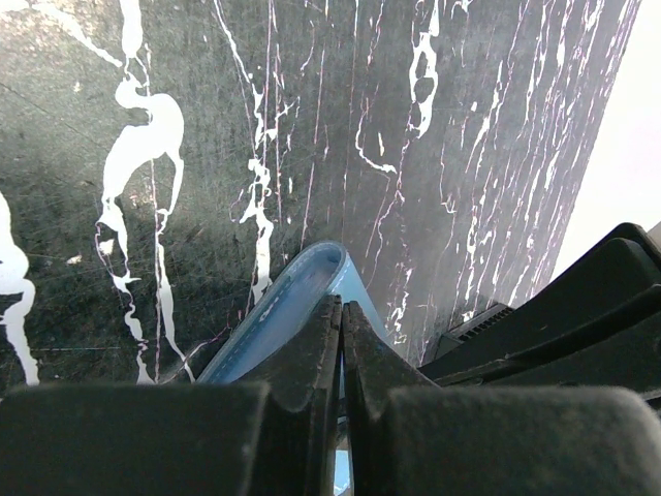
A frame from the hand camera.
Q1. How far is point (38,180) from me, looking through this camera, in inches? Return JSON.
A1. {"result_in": 3.4}

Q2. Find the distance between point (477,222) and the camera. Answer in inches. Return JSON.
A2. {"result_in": 12.3}

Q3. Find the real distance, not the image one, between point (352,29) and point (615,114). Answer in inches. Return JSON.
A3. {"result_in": 24.6}

